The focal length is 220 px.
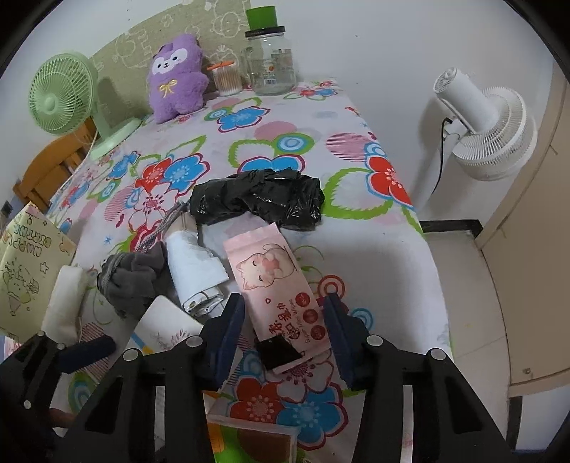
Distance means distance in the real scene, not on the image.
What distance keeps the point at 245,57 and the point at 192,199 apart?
339mm

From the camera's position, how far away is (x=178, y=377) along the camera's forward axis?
56mm

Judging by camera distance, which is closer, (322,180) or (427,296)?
(427,296)

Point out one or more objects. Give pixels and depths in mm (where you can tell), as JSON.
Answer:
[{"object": "cartoon-print bag", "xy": [25, 263]}, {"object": "cotton-swab box", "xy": [224, 78], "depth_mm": 356}, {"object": "glass jar", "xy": [270, 60]}, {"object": "purple plush toy", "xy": [178, 78], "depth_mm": 309}, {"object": "crumpled black plastic bag", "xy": [260, 197], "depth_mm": 150}, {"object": "pink cat-print wipes pack", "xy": [274, 281], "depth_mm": 130}]

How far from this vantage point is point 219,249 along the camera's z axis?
161mm

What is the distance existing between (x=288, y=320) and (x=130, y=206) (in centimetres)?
22.6

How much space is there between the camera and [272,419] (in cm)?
9.4

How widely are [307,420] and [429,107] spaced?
0.72 meters

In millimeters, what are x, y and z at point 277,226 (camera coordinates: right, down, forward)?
(-4, -12, 154)

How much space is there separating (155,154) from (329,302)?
1.083 feet

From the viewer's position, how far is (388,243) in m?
0.15

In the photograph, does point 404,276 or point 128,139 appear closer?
point 404,276

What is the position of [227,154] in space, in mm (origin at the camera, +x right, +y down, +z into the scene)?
(-65, -105, 236)

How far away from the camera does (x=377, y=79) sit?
40.3 centimetres

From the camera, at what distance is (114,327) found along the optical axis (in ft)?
0.43

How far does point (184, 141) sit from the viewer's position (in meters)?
0.28

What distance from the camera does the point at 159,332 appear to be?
4.14 inches

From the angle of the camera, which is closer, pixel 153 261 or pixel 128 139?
pixel 153 261
